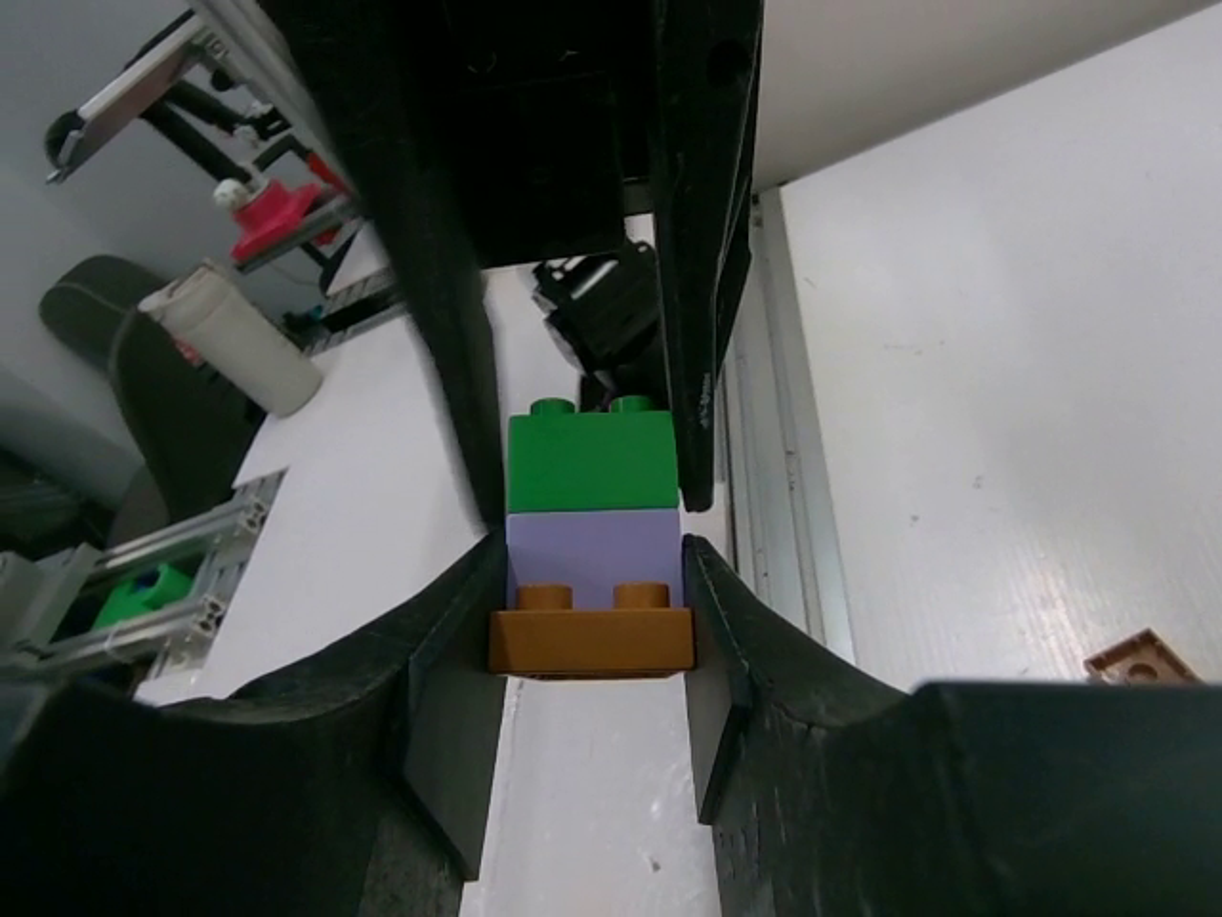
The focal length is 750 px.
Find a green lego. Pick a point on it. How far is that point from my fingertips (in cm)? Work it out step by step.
Where the fingertips would meet: at (598, 549), depth ≈ 14.9 cm
Green lego: at (575, 459), depth ≈ 14.0 cm
Ahead = object depth - fingertip depth = 14.0 - 14.9 = -0.9 cm
Right of the fingertips ≈ -0.4 cm
Down from the fingertips ≈ -1.8 cm
Distance = √(ahead² + right² + down²) = √((-0.9)² + (-0.4)² + (-1.8)²) = 2.1 cm
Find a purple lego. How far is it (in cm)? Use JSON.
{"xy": [592, 553], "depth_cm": 13.3}
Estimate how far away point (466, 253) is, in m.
0.148
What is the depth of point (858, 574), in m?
0.424
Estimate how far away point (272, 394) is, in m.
0.878
